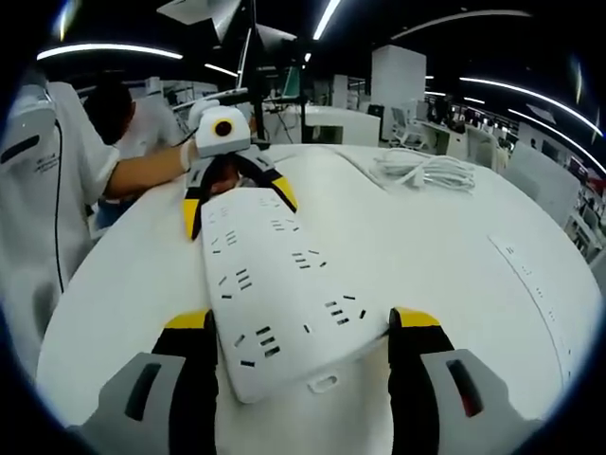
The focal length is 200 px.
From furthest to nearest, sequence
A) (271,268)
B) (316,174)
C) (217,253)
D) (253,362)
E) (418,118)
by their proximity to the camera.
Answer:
(418,118) > (316,174) > (217,253) > (271,268) > (253,362)

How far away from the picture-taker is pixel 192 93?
393.9cm

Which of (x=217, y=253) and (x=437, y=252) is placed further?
(x=437, y=252)

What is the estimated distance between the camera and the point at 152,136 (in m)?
0.652

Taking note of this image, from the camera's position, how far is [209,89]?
4.157 m

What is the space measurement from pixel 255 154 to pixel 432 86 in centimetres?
581.7

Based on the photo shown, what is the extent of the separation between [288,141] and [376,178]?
5.759ft

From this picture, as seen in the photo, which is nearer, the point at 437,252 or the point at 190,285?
the point at 190,285

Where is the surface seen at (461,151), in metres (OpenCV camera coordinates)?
(2.138, -1.033, 1.918)

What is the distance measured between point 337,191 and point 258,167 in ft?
0.418

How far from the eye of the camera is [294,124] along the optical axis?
1.791 meters

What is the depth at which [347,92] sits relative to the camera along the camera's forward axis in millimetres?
4250

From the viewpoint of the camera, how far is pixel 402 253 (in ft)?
0.614

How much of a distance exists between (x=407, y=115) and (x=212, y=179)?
4066mm

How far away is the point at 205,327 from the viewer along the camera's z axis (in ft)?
0.279

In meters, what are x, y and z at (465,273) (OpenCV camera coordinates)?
(0.173, 0.049, 0.158)

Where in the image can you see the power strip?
(284, 284)

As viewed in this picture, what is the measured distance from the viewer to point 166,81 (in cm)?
317.6
